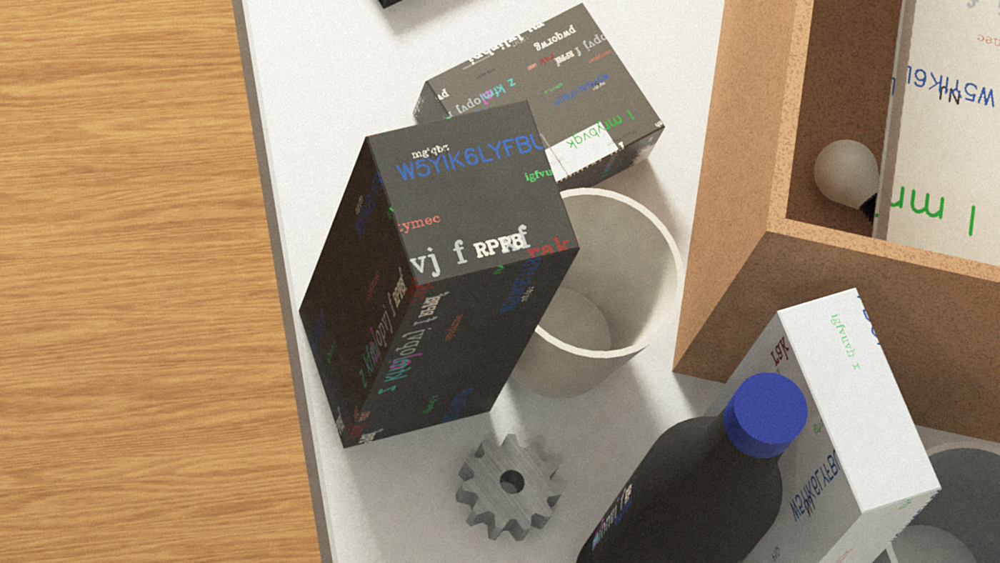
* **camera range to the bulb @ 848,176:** 1.69 metres
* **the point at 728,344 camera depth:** 1.63 metres
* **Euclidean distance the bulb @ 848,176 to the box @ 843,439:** 0.23 metres
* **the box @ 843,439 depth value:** 1.49 metres
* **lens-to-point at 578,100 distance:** 1.67 metres
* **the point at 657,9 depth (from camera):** 1.74 metres
